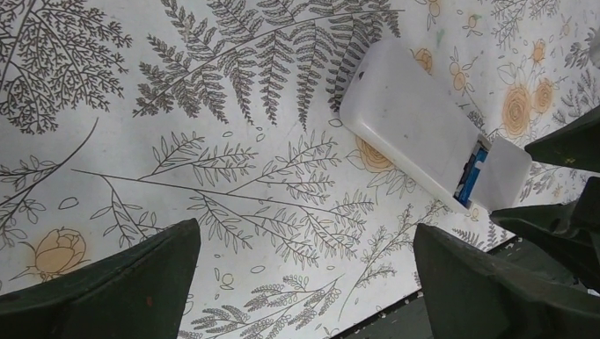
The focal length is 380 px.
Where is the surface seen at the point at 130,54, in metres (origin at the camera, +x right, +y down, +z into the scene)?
(-0.068, -0.047, 0.157)

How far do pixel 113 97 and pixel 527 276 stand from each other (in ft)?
0.515

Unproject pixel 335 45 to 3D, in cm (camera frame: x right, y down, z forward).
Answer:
(1.9, -6.7, 20.7)

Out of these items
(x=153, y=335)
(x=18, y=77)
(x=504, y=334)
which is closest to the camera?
(x=504, y=334)

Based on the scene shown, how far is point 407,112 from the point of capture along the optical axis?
21.4 cm

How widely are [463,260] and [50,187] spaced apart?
14.9cm

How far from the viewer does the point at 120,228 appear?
162mm

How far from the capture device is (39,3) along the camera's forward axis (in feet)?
0.462

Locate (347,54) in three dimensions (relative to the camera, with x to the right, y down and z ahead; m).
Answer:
(0.026, -0.063, 0.211)

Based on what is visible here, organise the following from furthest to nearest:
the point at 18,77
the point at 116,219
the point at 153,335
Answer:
the point at 116,219, the point at 18,77, the point at 153,335

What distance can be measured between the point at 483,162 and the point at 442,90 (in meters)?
0.058

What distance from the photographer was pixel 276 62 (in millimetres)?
190

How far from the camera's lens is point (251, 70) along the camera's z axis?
0.184 metres

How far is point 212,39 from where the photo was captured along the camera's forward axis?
173 mm

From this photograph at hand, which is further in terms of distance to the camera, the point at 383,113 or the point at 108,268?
the point at 383,113

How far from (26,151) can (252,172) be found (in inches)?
3.60

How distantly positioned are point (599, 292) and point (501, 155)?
9.7cm

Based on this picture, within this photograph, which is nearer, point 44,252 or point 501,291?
point 501,291

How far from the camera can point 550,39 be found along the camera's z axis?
31.5 centimetres

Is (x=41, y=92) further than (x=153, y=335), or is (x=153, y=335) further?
(x=41, y=92)

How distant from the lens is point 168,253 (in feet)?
0.386

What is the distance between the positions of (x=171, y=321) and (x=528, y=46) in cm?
32.3

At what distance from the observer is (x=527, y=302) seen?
0.071 metres
